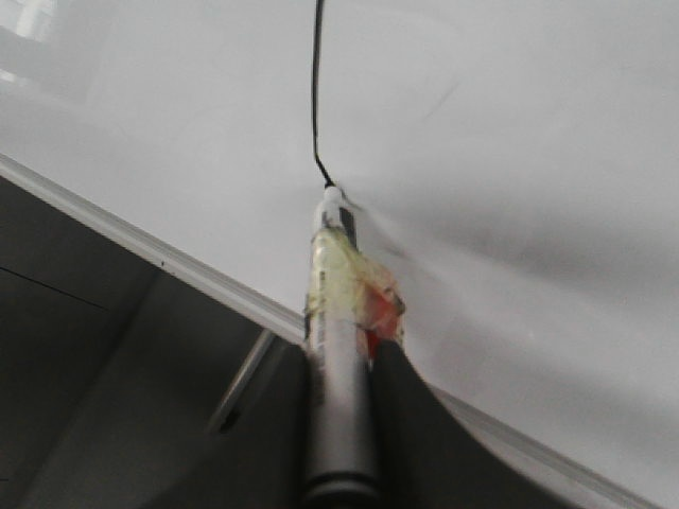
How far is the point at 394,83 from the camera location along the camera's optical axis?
19.2cm

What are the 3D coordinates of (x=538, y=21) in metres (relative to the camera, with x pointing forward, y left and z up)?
(0.172, -0.064, 0.073)

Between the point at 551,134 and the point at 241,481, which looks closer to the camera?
the point at 241,481

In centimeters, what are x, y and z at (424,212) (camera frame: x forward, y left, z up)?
(19.8, -3.1, 1.2)

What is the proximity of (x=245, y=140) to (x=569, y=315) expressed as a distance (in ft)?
0.496

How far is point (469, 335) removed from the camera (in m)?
0.199

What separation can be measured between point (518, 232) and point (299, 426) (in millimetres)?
124

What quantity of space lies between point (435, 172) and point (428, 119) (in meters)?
0.019

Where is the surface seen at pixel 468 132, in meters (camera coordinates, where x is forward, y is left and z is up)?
(0.182, -0.044, 0.039)

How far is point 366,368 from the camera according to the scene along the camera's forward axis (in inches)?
4.27

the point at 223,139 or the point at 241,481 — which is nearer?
the point at 241,481

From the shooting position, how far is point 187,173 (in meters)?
0.252

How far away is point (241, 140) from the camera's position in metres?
0.235

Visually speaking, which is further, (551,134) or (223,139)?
(223,139)

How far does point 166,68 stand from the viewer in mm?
245

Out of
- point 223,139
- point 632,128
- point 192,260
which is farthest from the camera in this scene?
point 192,260

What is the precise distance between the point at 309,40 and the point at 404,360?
0.143m

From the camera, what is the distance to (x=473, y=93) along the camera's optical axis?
179 millimetres

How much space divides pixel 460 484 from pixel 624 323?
0.135m

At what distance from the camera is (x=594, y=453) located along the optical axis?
0.183 meters

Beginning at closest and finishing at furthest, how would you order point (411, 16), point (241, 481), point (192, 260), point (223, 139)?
point (241, 481) < point (411, 16) < point (223, 139) < point (192, 260)

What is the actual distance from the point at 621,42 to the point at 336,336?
12.9 centimetres

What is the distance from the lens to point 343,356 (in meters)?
0.108
